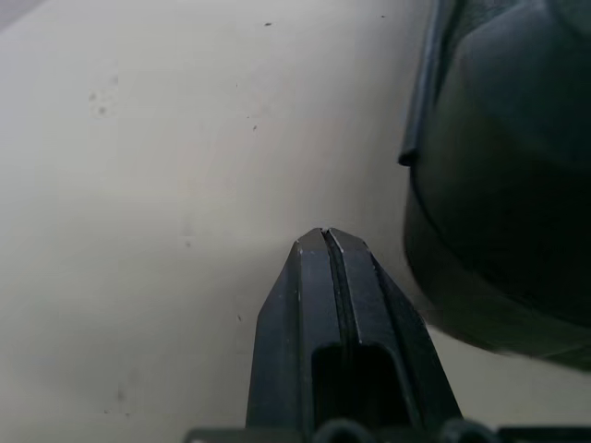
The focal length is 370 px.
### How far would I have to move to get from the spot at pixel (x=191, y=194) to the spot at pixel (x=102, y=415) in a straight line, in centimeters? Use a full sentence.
The distance of the spot at pixel (x=191, y=194) from the spot at pixel (x=102, y=415) is about 6.5 centimeters.

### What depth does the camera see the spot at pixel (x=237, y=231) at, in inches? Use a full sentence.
From the viewpoint of this photo, the spot at pixel (x=237, y=231) is 4.3 inches away.

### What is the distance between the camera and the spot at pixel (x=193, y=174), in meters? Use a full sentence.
The distance between the lens and the spot at pixel (x=193, y=174) is 0.121 meters.

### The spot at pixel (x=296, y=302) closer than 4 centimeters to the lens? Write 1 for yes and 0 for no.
0

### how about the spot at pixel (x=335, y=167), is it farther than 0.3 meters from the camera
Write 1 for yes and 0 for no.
0

